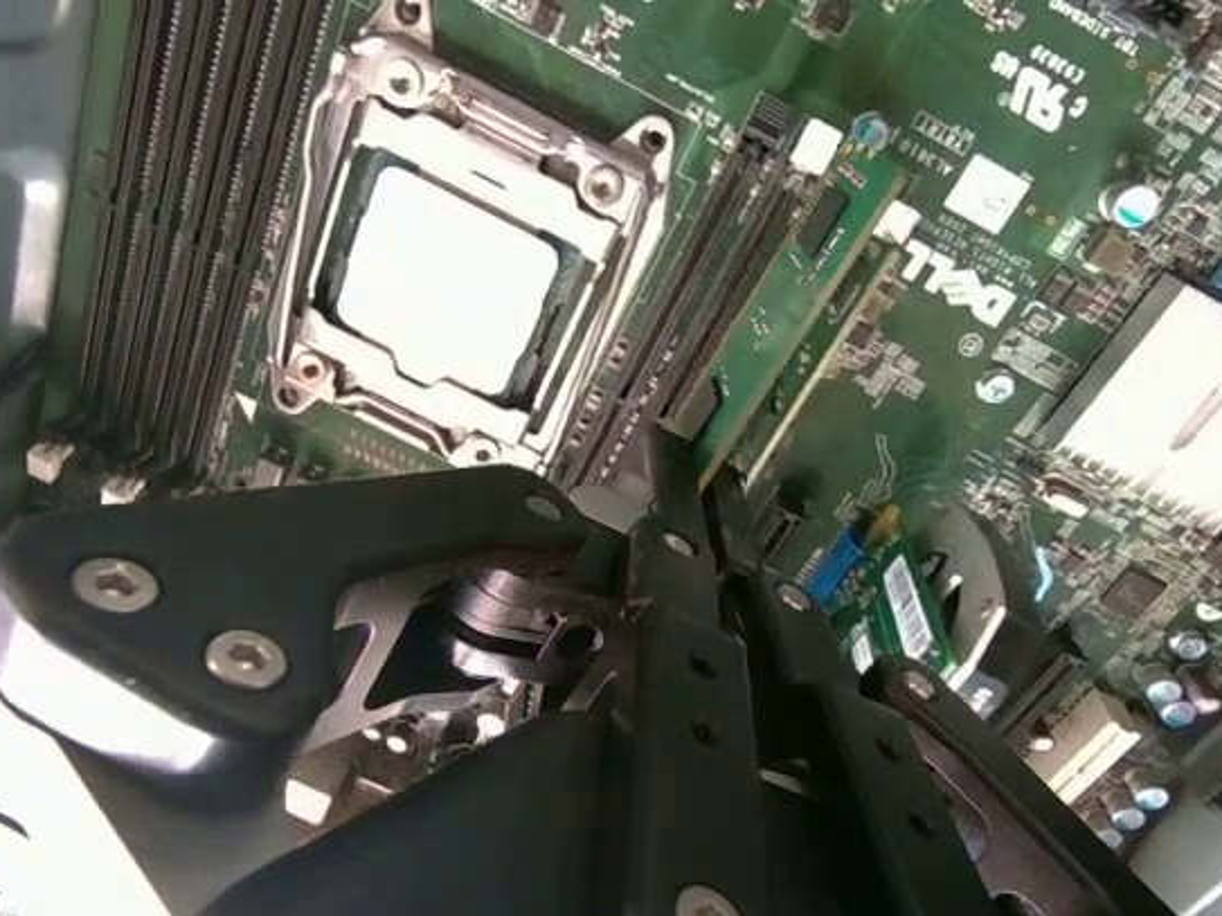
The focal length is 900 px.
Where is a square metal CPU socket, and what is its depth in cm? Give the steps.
Location: (482, 237)
Opposite edges: (406, 439), (512, 97)
Apparent size = sqrt((512 - 406)^2 + (439 - 97)^2) = 358 px
Physical size ≈ 8.2 cm
Distance = focal length * physical size / apparent size = 900 * 8.2 / 358 = 20.6 cm
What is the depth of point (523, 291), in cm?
19.9
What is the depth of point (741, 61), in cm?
17.8
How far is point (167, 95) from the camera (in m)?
0.193
